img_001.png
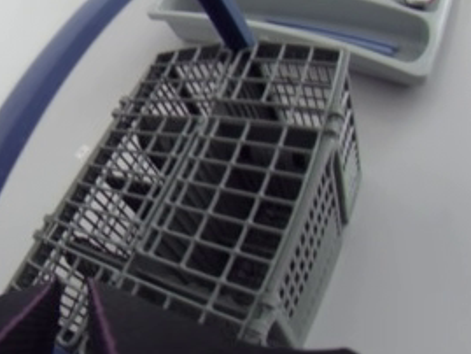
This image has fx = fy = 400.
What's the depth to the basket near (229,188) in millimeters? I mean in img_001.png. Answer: 197 mm
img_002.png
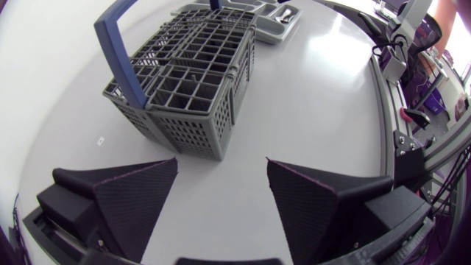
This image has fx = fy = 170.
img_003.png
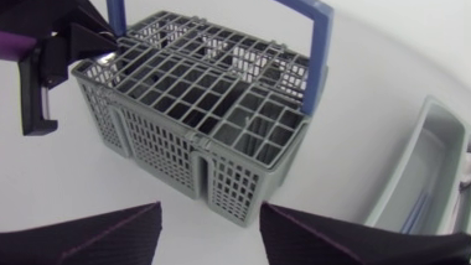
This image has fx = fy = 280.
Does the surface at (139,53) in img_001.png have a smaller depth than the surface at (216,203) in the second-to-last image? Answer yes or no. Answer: no
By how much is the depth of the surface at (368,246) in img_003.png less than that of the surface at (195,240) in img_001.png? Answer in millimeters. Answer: 116 mm
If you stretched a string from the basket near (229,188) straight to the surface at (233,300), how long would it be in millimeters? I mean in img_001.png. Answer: 57 mm
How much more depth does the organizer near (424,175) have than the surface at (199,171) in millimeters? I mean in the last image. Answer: 87 mm
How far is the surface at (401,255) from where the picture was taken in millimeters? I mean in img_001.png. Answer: 267 mm
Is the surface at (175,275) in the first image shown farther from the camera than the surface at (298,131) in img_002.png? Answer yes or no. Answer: no
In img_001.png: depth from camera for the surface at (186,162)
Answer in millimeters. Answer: 209 mm
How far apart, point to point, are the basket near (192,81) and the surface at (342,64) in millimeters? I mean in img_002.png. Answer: 391 mm
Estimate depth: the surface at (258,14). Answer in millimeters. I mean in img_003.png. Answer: 584 mm
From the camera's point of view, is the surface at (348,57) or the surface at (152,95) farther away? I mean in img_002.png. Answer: the surface at (348,57)
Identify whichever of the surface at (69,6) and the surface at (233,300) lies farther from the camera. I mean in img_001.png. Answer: the surface at (69,6)
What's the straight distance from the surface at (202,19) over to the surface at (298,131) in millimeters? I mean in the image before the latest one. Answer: 235 mm
